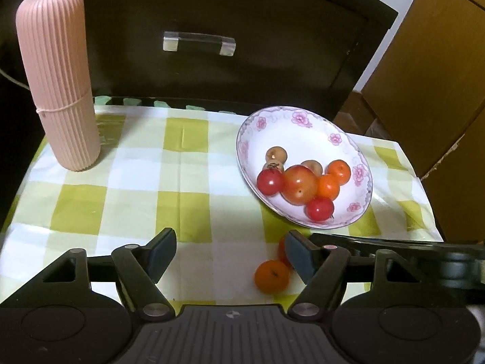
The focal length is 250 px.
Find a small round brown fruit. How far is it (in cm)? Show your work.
Location: (275, 153)
Edge pixels: (266, 153), (287, 156)
Span in the image = sqrt((287 - 266)^2 + (156 - 153)^2) = 21 px
Real span ≈ 2.6 cm
Depth = focal length * real span / span in the image = 250 * 2.6 / 21 = 31.0 cm
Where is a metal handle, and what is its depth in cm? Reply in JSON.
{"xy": [226, 45], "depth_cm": 29.0}
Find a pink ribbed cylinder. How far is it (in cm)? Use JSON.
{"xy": [50, 28], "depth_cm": 12.2}
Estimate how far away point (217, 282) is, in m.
0.223
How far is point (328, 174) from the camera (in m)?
0.313
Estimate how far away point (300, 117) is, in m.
0.353
